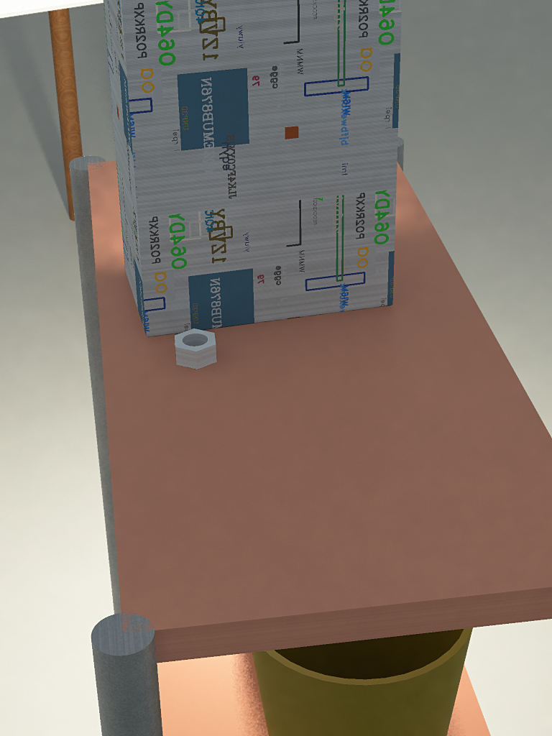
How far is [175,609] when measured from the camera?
0.435m

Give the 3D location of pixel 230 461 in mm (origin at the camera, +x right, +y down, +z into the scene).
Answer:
(-16, 33, 503)

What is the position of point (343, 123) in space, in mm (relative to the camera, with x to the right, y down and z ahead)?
(27, -96, 551)

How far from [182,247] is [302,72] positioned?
0.084 meters

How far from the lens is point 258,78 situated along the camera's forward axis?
53.3 centimetres

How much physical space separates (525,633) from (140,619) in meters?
0.901

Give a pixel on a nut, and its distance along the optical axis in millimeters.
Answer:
(195, 348), 554 millimeters

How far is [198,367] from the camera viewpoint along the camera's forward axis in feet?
1.827

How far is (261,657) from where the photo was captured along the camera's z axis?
539mm

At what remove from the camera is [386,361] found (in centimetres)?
56.0

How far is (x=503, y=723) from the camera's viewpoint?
1.181 meters

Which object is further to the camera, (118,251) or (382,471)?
(118,251)

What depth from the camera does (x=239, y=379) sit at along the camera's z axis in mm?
550

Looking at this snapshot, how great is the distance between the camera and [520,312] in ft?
5.865

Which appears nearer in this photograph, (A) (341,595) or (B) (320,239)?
(A) (341,595)

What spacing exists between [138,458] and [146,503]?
28 mm

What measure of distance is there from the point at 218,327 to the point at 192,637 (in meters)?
0.183
